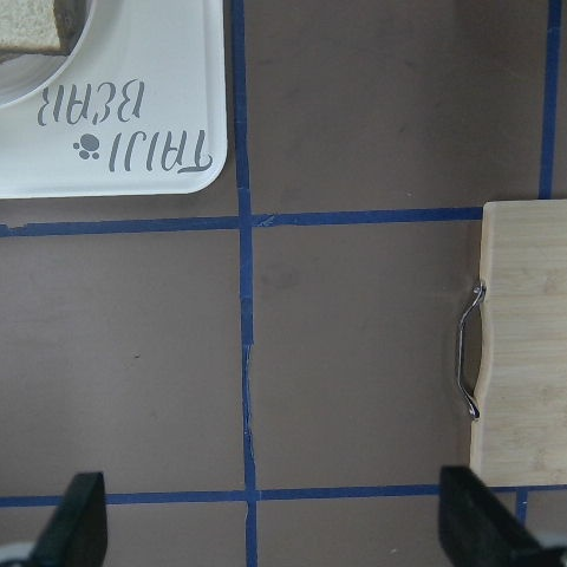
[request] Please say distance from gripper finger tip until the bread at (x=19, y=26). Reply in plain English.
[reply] I estimate 359 mm.
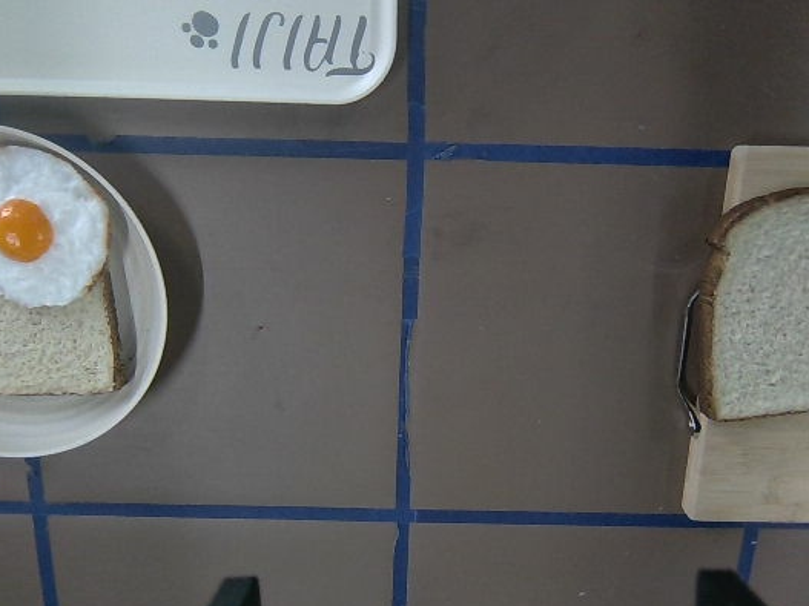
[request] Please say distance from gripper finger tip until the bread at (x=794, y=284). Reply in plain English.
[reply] I estimate 335 mm.
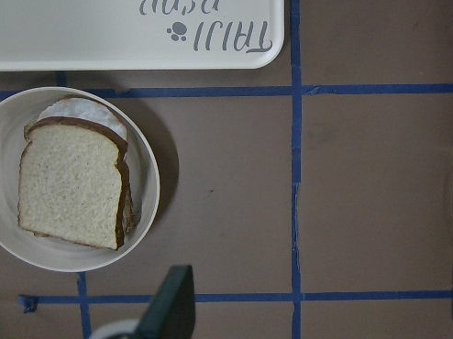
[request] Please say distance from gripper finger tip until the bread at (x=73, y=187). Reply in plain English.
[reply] I estimate 345 mm.
